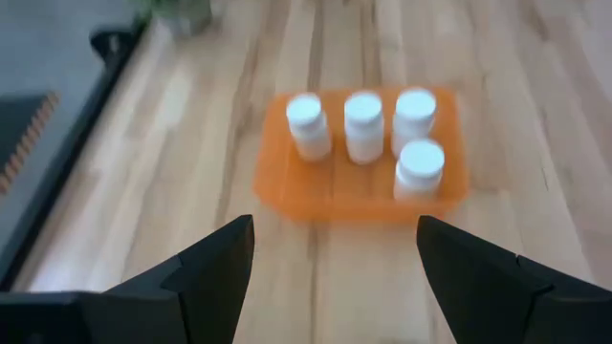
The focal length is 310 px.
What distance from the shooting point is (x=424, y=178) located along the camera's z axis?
280mm

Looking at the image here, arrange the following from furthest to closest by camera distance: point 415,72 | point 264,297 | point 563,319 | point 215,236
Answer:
point 415,72
point 264,297
point 215,236
point 563,319

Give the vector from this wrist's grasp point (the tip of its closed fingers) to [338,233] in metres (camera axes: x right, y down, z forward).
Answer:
(0.023, 0.046, 0.238)

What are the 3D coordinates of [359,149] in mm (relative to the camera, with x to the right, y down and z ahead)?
(55, -28, 339)

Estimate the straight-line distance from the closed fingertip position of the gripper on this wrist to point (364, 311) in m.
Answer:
0.229

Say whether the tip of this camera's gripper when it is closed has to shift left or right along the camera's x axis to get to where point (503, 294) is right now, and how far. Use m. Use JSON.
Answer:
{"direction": "right", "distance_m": 0.032}

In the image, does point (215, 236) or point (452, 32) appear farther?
point (452, 32)

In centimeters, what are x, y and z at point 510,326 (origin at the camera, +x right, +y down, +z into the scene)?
(4.2, 3.2, 6.4)

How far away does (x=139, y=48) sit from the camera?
581 millimetres

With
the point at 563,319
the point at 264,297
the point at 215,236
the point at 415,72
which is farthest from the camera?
the point at 415,72

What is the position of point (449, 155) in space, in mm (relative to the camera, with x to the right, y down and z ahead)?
(167, -24, 365)

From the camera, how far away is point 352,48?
0.478 meters

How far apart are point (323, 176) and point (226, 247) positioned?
306 millimetres

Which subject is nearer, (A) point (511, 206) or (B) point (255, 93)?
(A) point (511, 206)

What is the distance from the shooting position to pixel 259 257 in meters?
0.350

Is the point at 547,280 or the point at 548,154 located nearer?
the point at 547,280

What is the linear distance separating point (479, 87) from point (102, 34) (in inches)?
24.71

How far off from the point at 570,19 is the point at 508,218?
32.8 centimetres

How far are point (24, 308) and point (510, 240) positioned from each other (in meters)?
0.373

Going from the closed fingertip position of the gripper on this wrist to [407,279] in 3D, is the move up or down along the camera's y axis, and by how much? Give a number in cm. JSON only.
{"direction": "down", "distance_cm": 8.6}

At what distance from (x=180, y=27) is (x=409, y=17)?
1.280 ft

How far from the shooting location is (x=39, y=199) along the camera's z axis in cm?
42.3

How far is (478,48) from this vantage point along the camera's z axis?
440mm

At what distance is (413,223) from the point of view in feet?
1.084

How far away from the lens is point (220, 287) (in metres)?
0.075

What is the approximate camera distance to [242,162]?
1.369 feet
